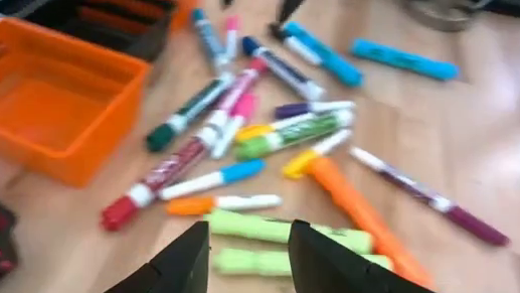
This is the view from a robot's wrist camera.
Prompt: Does a tool sliding straight from the orange marker near <347, 197> to the pale green marker near <249, 227> move toward the image's left edge?
Response: yes

Prompt: Suppose the orange marker near <347, 197> leans over sideways onto the pale green marker near <249, 227>. Which side of the orange marker near <347, 197> should be propped, right or left, camera's view?
Response: left

